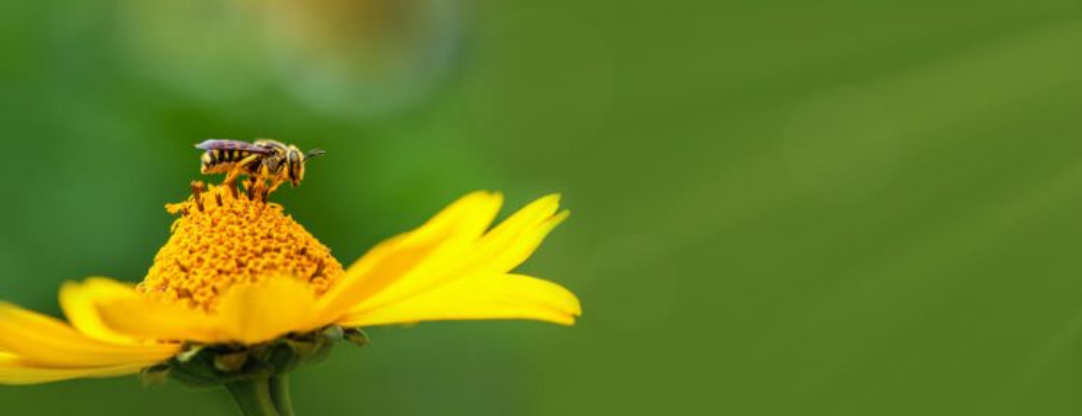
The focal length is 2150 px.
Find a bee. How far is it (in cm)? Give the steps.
Location: (256, 162)
Edge pixels: (202, 157), (326, 153)
Size in pixels = √((326 − 202)² + (157 − 153)²) = 124 px
Real size ≈ 1.0 cm
Distance from the camera = focal length × real size ÷ size in pixels = 2150 × 1.0 ÷ 124 = 17.3 cm
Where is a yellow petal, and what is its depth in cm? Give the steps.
Location: (480, 304)
Edge pixels: (338, 322), (573, 296)
Size in pixels = √((573 − 338)² + (322 − 296)²) = 236 px
Real size ≈ 1.6 cm
Distance from the camera = focal length × real size ÷ size in pixels = 2150 × 1.6 ÷ 236 = 14.6 cm
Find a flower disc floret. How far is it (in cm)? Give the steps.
Location: (233, 250)
Edge pixels: (154, 258), (329, 249)
Size in pixels = √((329 − 154)² + (258 − 249)²) = 175 px
Real size ≈ 1.3 cm
Distance from the camera = focal length × real size ÷ size in pixels = 2150 × 1.3 ÷ 175 = 16.0 cm
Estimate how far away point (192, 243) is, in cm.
16.0
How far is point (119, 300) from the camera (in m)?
0.135
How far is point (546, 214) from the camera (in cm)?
15.8
